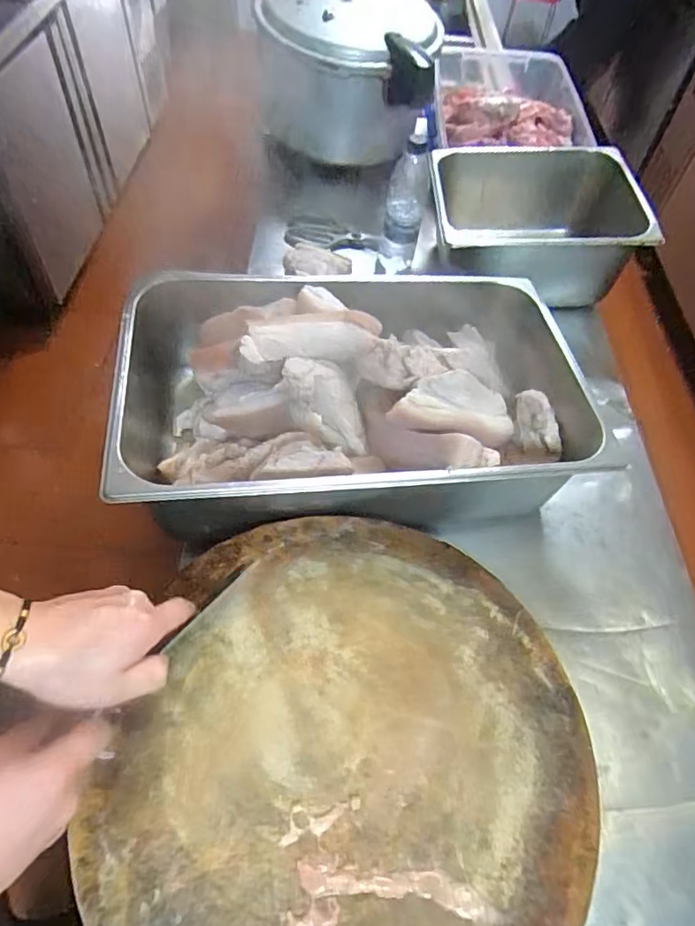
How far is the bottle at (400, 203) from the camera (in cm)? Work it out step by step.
Edge pixels: (414, 134), (388, 273)
Actual span ≈ 23.4 cm
Apparent span = √((414 − 388)² + (273 − 134)²) = 141 px
Focal length ≈ 550 px
Distance = focal length × actual span ÷ apparent span = 550 × 23.4 ÷ 141 = 91.3 cm
